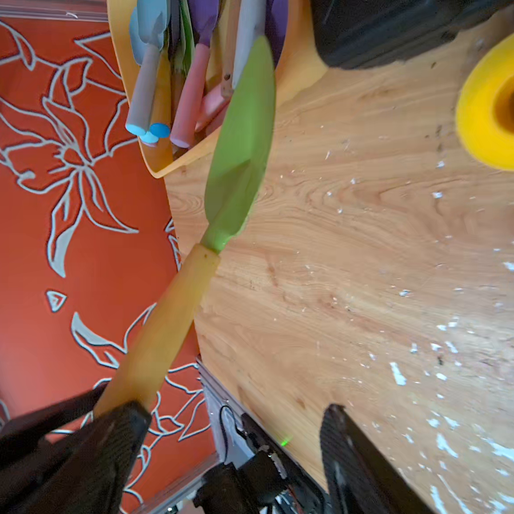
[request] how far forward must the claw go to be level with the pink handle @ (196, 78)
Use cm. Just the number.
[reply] 31.9
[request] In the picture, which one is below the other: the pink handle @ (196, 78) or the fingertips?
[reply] the fingertips
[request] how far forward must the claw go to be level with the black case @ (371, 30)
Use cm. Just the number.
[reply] 11.3
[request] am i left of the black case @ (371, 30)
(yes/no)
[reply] yes
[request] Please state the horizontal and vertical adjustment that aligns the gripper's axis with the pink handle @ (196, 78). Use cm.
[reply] left by 3.8, up by 10.1
